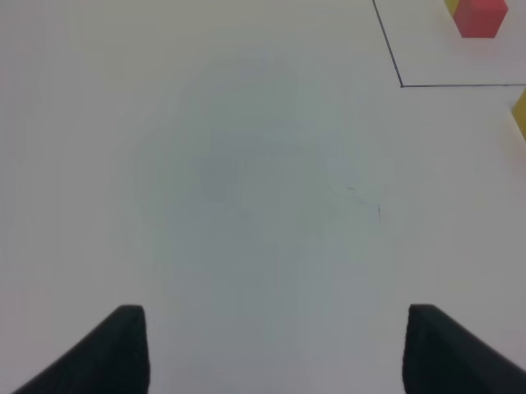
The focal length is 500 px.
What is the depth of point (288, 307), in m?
0.366
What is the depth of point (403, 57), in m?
0.536
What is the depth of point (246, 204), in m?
0.418
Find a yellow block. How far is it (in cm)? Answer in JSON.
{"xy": [519, 110], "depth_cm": 47.8}
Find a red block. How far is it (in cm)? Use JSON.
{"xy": [479, 18], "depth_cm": 54.6}
